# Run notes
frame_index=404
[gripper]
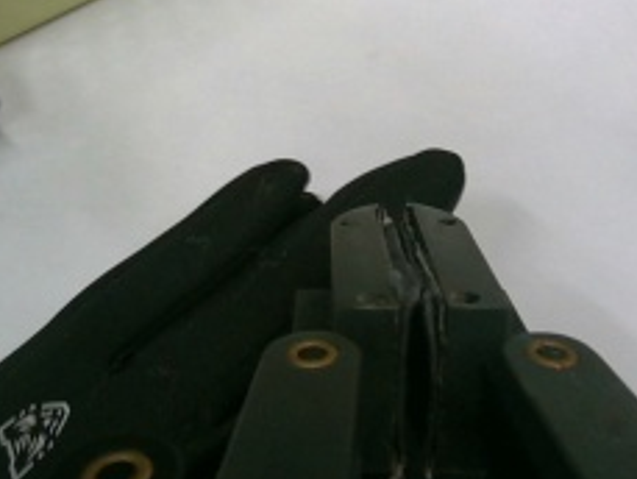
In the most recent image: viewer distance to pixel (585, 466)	5.4cm
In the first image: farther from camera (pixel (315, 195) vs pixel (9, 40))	pixel (9, 40)
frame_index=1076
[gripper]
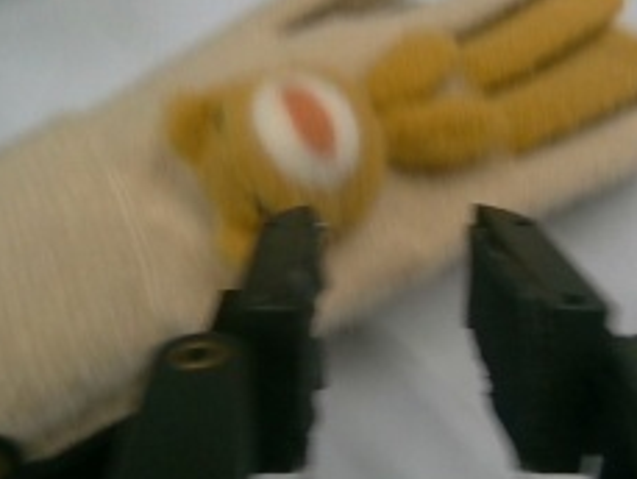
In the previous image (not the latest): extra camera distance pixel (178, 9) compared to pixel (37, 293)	5.7cm
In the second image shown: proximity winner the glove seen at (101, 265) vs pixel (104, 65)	the glove seen at (101, 265)
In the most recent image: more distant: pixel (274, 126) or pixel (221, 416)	pixel (274, 126)
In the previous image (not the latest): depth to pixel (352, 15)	22.0cm
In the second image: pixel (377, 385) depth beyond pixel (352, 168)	2.4cm
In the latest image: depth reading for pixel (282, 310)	7.3cm
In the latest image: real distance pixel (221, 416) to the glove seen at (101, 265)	8.2cm
